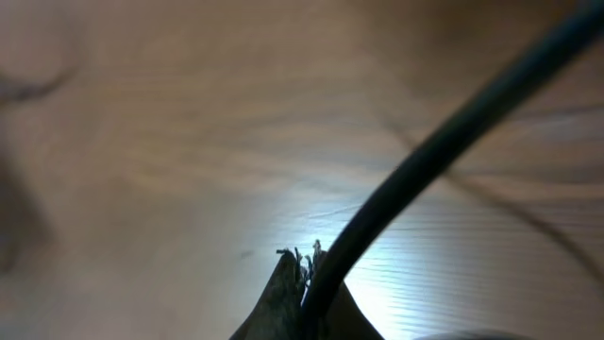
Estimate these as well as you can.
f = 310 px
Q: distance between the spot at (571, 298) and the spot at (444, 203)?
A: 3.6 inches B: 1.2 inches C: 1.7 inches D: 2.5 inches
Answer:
A: 3.6 inches
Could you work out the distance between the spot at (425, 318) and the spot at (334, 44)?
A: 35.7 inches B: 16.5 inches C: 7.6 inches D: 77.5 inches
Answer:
C: 7.6 inches
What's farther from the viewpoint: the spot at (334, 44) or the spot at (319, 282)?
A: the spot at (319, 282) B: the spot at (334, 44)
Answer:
B: the spot at (334, 44)
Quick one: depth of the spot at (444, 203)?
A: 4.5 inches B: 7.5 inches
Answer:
B: 7.5 inches
